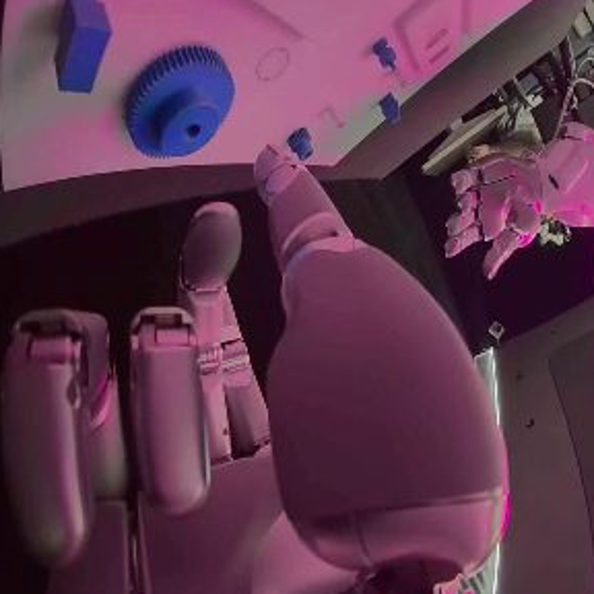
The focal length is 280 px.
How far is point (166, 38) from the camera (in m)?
0.098
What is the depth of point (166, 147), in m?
0.131
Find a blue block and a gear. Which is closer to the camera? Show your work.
Blue block: pixel (83, 34), depth ≈ 5.6 cm
Gear: pixel (180, 102), depth ≈ 11.7 cm
Depths: 5.6 < 11.7
Answer: blue block
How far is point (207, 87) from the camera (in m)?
0.123
